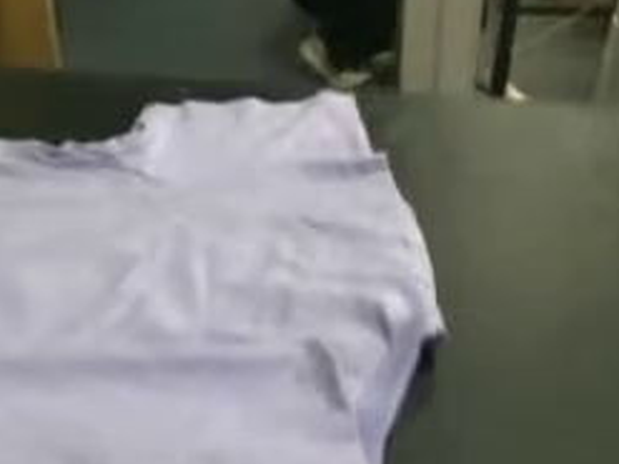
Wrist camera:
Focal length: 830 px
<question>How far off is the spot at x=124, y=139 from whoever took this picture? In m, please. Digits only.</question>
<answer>0.535</answer>
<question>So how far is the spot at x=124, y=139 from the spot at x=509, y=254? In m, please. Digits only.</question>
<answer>0.256</answer>
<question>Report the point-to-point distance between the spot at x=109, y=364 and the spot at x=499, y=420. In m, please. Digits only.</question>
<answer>0.163</answer>
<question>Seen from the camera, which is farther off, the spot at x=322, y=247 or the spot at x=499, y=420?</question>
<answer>spot at x=322, y=247</answer>
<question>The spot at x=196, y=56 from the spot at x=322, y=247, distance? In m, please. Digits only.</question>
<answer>2.804</answer>
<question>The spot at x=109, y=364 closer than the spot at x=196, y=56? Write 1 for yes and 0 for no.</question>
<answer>1</answer>
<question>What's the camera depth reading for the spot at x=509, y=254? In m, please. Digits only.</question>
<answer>0.427</answer>
